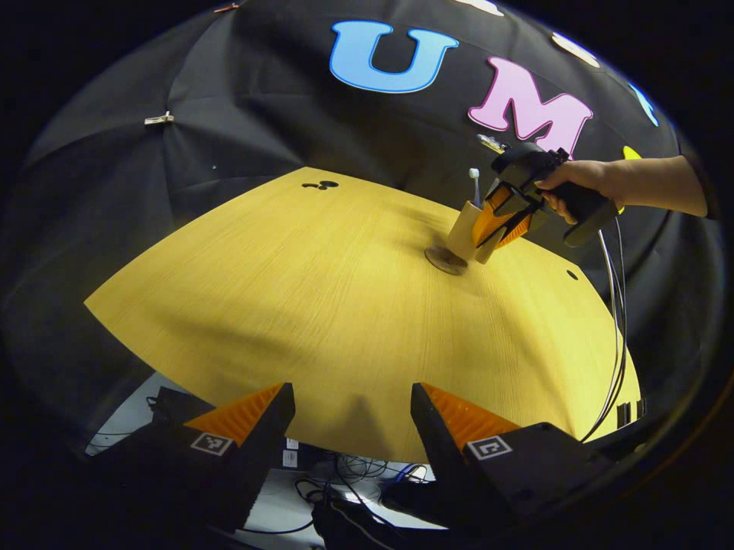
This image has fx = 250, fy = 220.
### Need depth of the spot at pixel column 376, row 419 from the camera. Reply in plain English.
Depth: 7.5 inches.

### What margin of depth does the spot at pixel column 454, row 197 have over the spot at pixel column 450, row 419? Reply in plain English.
Close to 23.8 inches.

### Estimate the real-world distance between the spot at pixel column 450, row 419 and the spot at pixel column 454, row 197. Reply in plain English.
They're about 29.2 inches apart.

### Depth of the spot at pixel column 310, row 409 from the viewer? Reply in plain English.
About 7.3 inches.

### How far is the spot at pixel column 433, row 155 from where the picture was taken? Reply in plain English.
Roughly 24.1 inches.

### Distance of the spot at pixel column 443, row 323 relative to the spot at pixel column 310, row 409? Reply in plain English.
~8.4 inches

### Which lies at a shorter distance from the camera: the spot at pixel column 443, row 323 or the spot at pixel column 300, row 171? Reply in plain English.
The spot at pixel column 443, row 323 is nearer.

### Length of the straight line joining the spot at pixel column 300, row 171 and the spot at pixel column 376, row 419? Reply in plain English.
My estimate is 30.3 inches.

